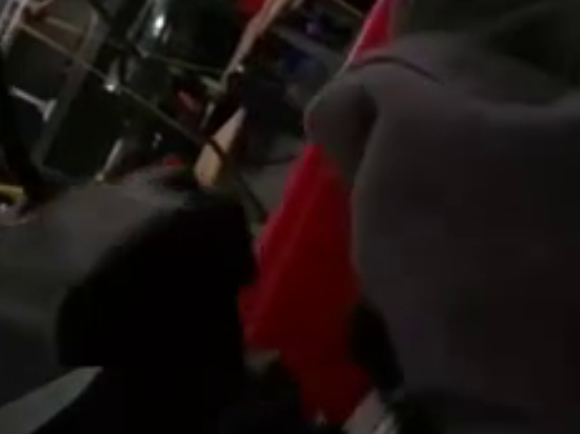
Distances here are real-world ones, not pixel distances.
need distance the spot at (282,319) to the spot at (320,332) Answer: 0.6 inches
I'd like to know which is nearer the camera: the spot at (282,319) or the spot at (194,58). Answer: the spot at (282,319)
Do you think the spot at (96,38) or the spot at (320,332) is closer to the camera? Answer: the spot at (320,332)
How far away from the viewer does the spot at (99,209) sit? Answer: 6.7 inches
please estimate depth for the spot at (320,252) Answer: 11.7 inches
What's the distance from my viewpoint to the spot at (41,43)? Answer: 200.0 inches
